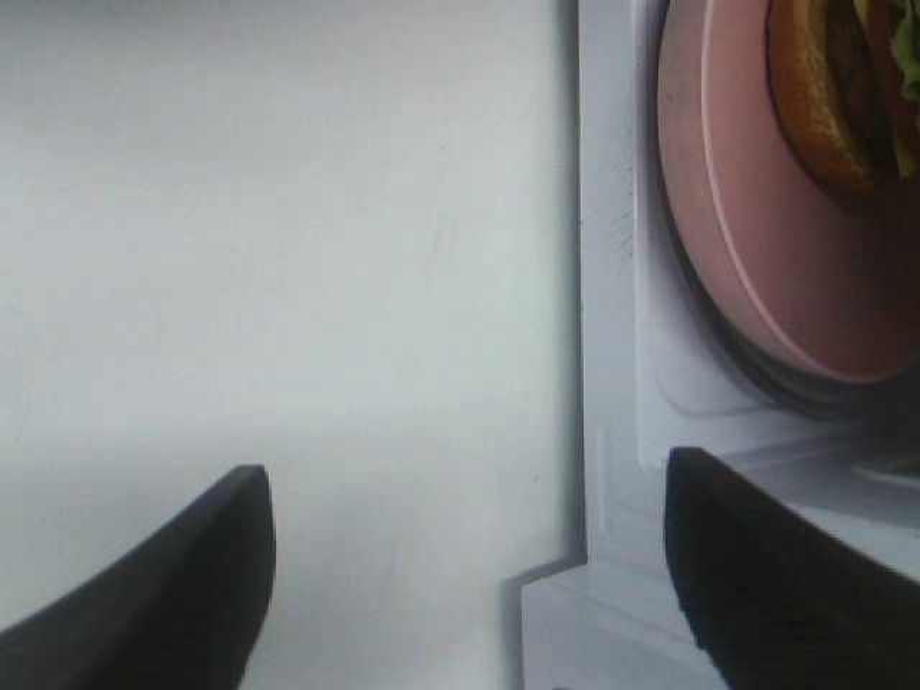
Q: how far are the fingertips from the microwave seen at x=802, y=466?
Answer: 235 mm.
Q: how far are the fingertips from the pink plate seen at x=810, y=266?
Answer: 245 mm.
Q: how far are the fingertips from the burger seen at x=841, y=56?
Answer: 244 mm.
